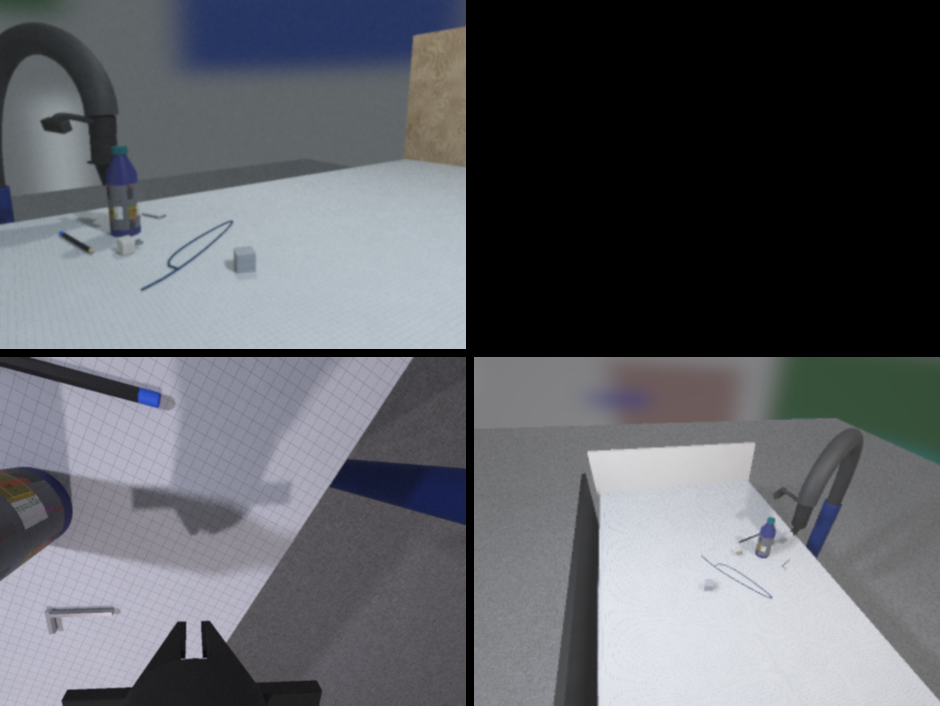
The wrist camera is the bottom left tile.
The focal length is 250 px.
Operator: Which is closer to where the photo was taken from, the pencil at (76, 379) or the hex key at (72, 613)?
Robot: pencil
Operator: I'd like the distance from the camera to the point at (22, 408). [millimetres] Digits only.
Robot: 158
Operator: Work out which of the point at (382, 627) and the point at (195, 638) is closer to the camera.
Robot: point at (195, 638)
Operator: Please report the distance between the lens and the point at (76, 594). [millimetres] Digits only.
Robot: 207
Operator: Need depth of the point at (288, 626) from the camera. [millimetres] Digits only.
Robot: 1344
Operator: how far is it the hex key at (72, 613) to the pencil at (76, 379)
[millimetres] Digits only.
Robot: 182
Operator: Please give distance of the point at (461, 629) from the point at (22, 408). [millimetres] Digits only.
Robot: 2065
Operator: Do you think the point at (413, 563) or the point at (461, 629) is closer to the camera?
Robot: point at (413, 563)
